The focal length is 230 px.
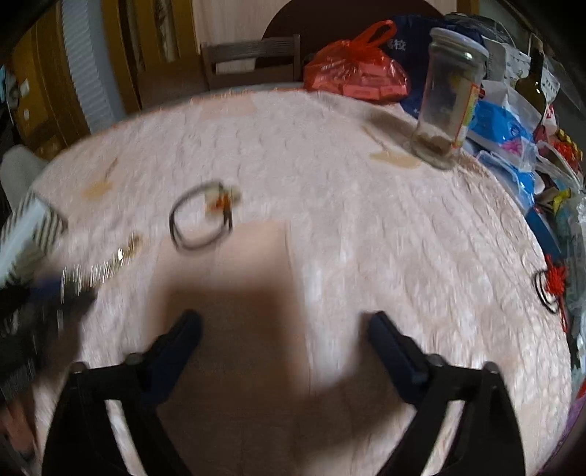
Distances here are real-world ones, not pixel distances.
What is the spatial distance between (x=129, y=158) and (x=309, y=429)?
1.237 ft

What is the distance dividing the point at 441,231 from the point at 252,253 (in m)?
0.156

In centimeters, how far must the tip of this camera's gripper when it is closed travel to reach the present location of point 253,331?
2.3

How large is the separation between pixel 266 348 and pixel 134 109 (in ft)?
4.069

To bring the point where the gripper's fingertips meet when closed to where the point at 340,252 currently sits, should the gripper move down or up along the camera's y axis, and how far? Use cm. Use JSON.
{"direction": "up", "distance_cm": 3.5}

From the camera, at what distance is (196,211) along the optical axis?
6.94 inches

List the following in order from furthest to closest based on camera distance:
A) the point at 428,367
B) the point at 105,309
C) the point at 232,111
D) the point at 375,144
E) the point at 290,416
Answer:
1. the point at 232,111
2. the point at 375,144
3. the point at 105,309
4. the point at 290,416
5. the point at 428,367

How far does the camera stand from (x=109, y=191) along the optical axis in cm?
21.4

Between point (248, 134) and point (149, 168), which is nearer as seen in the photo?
point (149, 168)

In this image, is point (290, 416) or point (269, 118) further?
point (269, 118)

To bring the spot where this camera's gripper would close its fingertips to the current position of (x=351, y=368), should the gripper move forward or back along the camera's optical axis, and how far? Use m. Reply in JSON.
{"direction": "back", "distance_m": 0.026}

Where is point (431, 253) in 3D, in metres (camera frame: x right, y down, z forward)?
(0.113, 0.002, 0.144)

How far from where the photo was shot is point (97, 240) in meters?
0.164

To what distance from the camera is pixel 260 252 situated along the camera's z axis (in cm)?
14.8

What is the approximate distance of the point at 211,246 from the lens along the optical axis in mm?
153

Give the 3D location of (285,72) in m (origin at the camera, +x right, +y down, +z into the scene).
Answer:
(0.013, -0.712, 0.692)

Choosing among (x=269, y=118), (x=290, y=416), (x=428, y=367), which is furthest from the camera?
(x=269, y=118)

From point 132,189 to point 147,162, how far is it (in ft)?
0.204

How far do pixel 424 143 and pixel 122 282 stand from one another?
0.355 meters

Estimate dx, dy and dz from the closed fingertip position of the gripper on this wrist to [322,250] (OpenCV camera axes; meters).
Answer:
(0.025, -0.036, 0.018)

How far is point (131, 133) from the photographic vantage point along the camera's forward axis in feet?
1.105

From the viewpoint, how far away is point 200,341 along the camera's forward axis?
0.113m

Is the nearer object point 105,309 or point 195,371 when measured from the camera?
point 195,371

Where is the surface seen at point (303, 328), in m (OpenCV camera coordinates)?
(0.012, 0.043, 0.117)

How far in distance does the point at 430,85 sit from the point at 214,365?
0.333 m

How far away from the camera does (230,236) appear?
0.517 feet

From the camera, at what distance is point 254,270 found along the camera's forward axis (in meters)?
0.140
